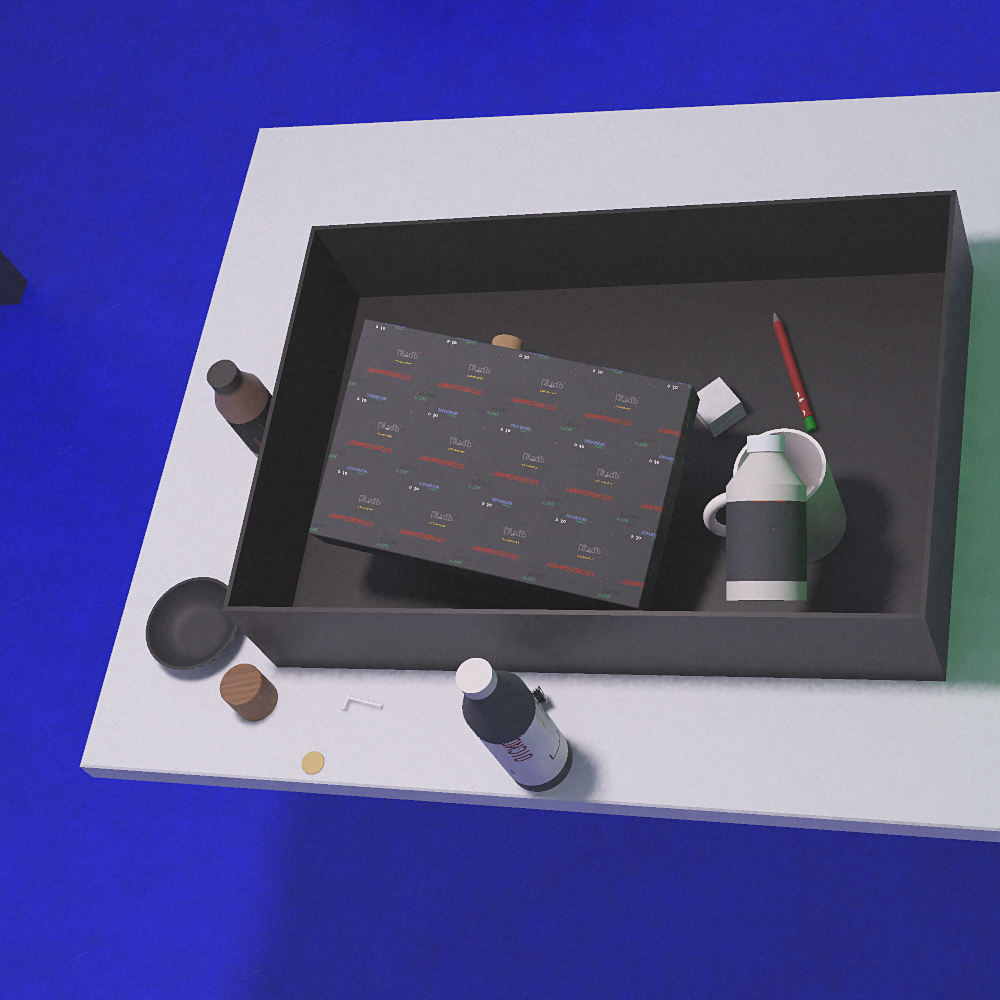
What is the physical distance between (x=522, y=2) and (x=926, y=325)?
1.34 metres

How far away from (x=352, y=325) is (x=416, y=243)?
129 millimetres

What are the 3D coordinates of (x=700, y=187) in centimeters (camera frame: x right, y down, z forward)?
(19.2, -29.9, 205.4)

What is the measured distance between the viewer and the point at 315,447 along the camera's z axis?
2.02m

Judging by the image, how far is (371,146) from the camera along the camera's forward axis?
221.1 cm

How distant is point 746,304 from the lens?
1971 mm

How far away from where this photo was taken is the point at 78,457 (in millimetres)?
2926

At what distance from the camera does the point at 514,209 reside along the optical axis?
2.11 meters

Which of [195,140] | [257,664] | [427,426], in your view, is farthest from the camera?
[195,140]

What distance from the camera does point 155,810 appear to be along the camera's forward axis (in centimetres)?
262.2

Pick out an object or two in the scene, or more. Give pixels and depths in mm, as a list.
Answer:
- bottle [513, 726]: 1698 mm
- block [718, 407]: 1899 mm

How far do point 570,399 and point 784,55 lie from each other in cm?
122.4

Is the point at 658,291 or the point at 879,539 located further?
the point at 658,291

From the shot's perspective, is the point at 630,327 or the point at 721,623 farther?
the point at 630,327

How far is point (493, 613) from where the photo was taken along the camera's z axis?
176.1 centimetres

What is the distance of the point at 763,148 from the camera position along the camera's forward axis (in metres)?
2.05

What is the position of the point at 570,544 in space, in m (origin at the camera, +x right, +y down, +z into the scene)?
(0.059, 0.037, 1.791)

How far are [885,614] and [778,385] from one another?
331mm
